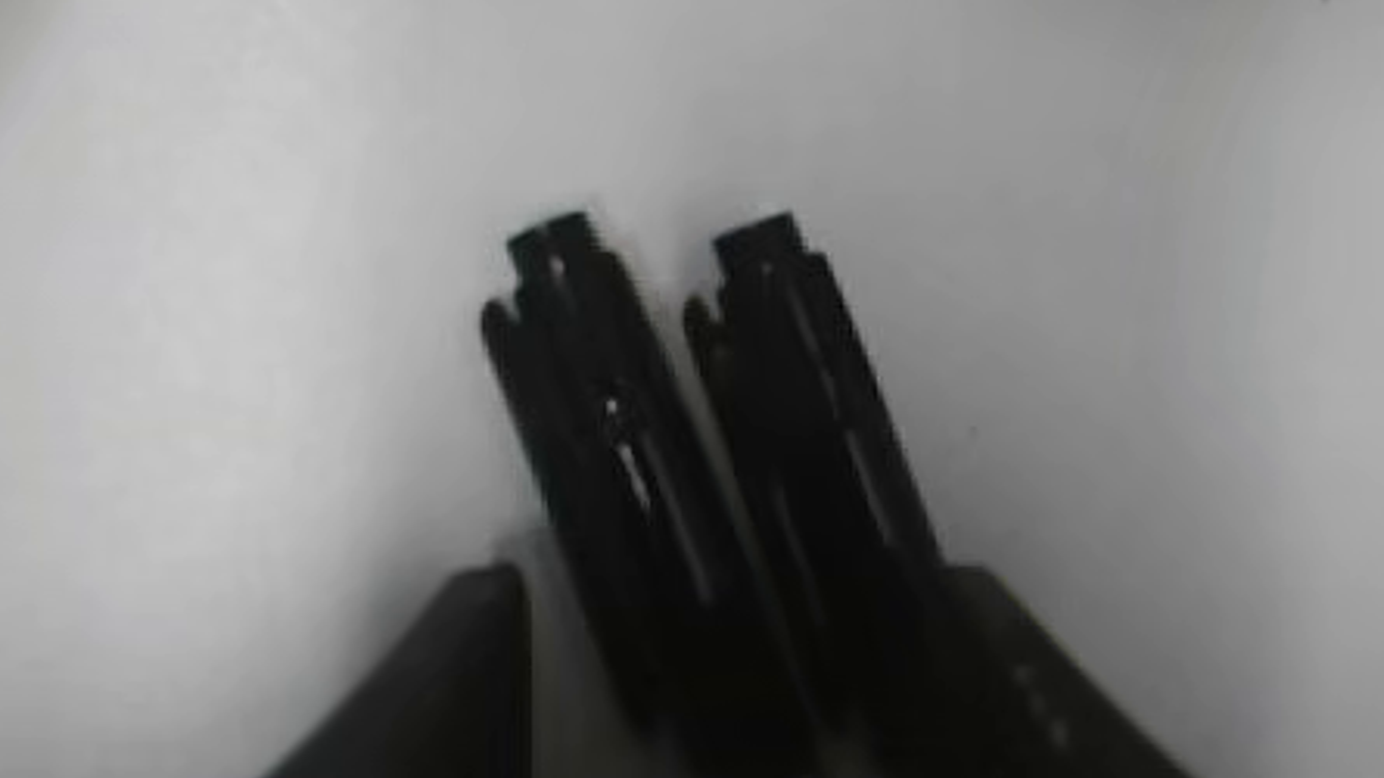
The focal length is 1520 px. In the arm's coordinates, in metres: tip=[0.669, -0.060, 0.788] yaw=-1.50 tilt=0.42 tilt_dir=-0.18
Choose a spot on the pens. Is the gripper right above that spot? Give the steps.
Pens: at (623, 483)
Going straight down, the gripper lands at: (718, 721)
Error right in the image ≈ -0.008 m
Error up in the image ≈ 0.019 m
Image right, in the arm's axes = (cos(yaw), sin(yaw)) = (cos(-1.50), sin(-1.50)) = (0.071, -0.997)
Image up, in the arm's axes = (-sin(yaw), cos(yaw)) = (0.997, 0.071)
Move = error right × image right + error up × image up = -0.008 × (0.071, -0.997) + 0.019 × (0.997, 0.071) = (0.018, 0.009) m
Goal = tip + move = (0.669, -0.060) + (0.018, 0.009) = (0.687, -0.051) m
Length of the move = √(0.018² + 0.009²) = 0.02012 m
Lined up (within 0.02 m)? 0.02012 ≥ 0.02, so no
